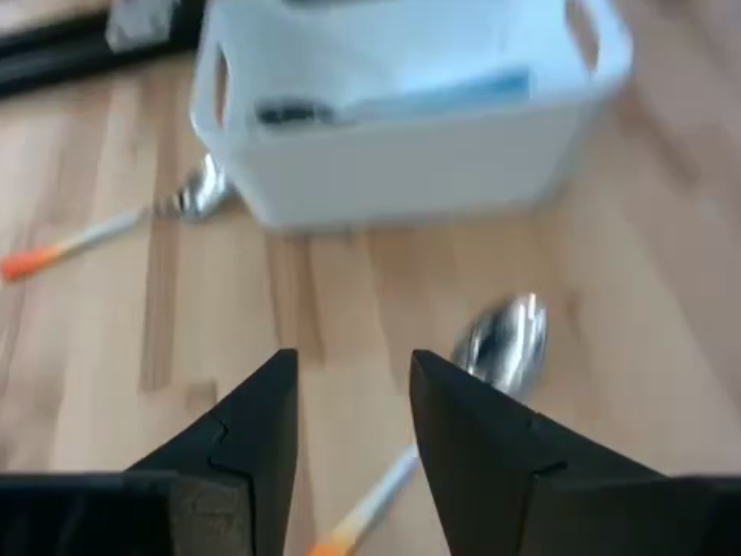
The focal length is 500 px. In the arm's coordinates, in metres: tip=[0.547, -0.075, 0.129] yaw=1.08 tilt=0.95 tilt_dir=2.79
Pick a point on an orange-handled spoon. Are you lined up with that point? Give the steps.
Orange-handled spoon: pixel (502, 343)
Going straight down, the gripper lands at: (391, 487)
Error right in the picture ≈ 0.054 m
Error up in the picture ≈ 0.053 m
Picture right, in the arm's axes = (cos(yaw), sin(yaw)) = (cos(1.08), sin(1.08)) = (0.471, 0.882)
Picture up, in the arm's axes = (-sin(yaw), cos(yaw)) = (-0.882, 0.471)
Move = error right × picture right + error up × picture up = 0.054 × (0.471, 0.882) + 0.053 × (-0.882, 0.471) = (-0.021, 0.073) m
New position = tip + move = (0.547, -0.075) + (-0.021, 0.073) = (0.526, -0.002) m
Distance to move = √((-0.021)² + 0.073²) = 0.076 m
Lined up (within 0.02 m)? 0.076 ≥ 0.02, so no
